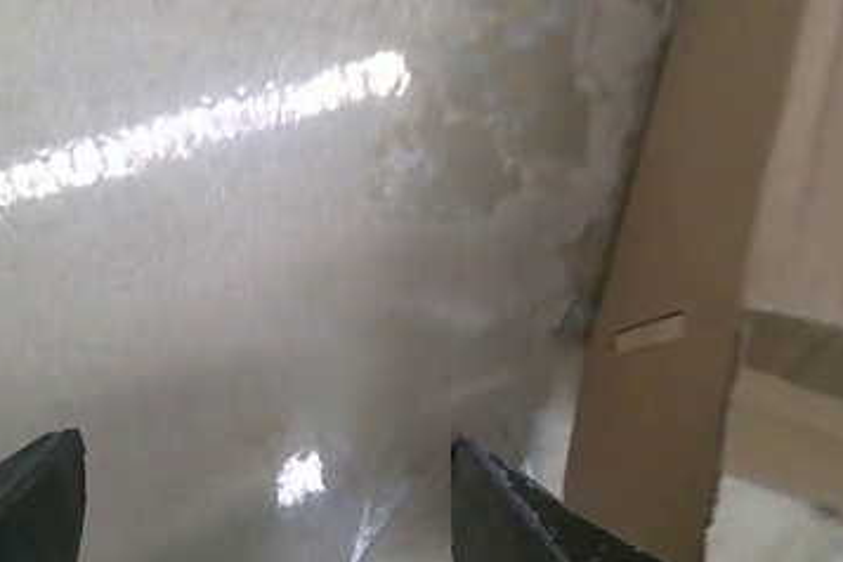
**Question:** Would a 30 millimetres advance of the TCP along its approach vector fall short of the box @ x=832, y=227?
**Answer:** no

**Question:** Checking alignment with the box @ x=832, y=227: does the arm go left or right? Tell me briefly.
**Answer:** Compared with the jaws, the box @ x=832, y=227 is off to the right.

